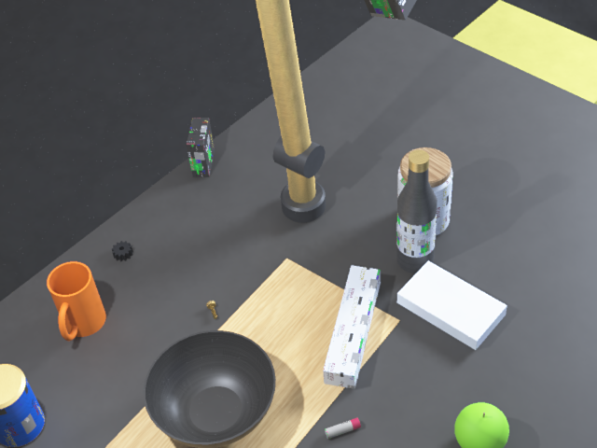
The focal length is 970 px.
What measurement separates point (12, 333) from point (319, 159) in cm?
55.9

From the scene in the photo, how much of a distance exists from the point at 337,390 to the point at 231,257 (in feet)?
1.026

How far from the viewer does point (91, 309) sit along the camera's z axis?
4.881 feet

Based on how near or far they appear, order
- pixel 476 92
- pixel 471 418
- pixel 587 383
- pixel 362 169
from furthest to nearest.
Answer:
pixel 476 92
pixel 362 169
pixel 587 383
pixel 471 418

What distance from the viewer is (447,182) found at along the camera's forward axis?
5.018ft

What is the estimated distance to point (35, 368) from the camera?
148.7cm

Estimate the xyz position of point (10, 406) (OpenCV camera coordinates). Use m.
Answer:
(-0.391, 0.248, 1.324)

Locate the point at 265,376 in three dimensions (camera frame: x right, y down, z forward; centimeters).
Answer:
(-4.8, 21.9, 139.9)

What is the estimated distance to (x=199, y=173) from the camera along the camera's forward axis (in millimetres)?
1729

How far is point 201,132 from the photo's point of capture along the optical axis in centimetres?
169.6

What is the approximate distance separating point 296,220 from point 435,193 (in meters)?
0.252

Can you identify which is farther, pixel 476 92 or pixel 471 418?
pixel 476 92

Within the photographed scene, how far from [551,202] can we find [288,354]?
20.80 inches

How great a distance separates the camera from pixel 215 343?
143.3 centimetres

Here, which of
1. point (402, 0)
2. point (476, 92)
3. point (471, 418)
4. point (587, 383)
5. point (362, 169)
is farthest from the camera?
point (476, 92)

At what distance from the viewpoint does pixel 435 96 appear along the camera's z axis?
1.839 metres

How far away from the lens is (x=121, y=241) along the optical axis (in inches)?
64.11

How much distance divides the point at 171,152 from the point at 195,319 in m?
1.491

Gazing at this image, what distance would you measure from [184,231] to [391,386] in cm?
46.2

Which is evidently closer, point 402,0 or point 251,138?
point 402,0

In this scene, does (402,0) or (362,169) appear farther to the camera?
(362,169)

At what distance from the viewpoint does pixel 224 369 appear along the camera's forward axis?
1.442m

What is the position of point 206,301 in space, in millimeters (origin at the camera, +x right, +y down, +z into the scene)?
(-146, 124, 1550)
